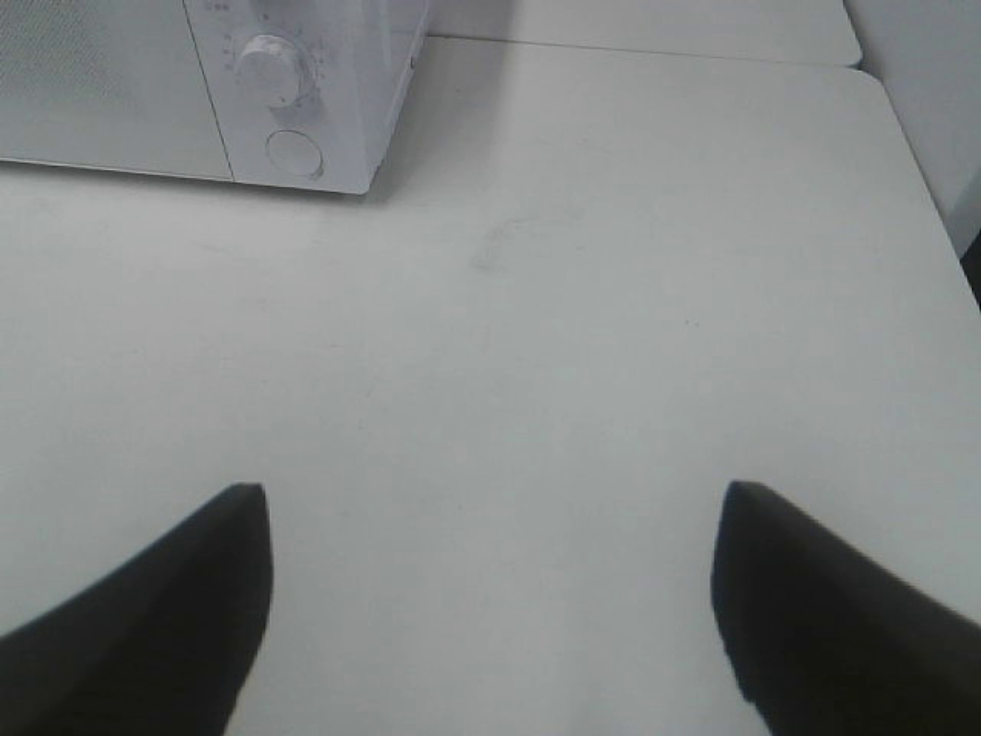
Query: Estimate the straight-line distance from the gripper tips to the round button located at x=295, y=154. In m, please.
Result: 0.428 m.
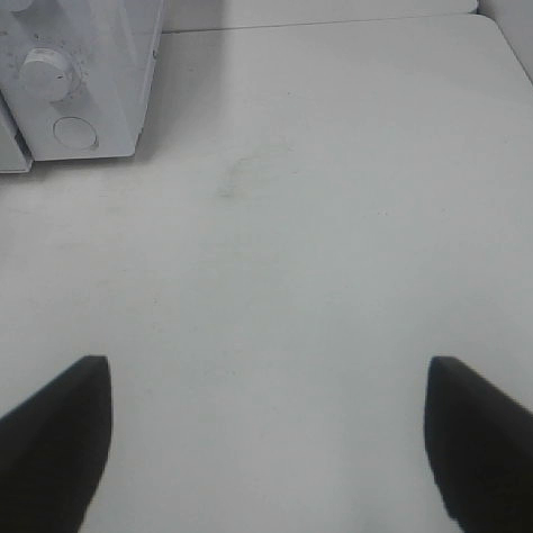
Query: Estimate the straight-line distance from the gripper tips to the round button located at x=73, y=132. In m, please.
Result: 0.432 m.
